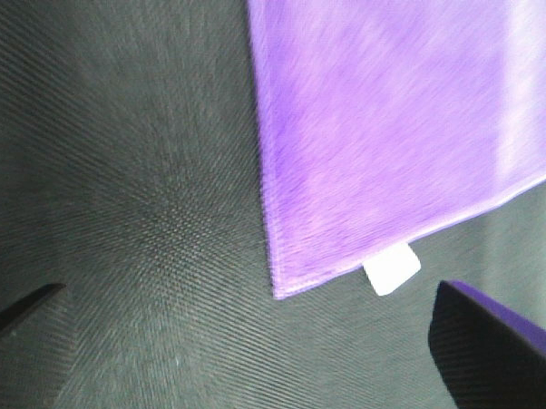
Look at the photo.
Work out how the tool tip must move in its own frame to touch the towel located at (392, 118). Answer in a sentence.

I can touch the towel located at (392, 118) with my fingertips by moving 55 millimetres right, 39 millimetres up and 74 millimetres forward.

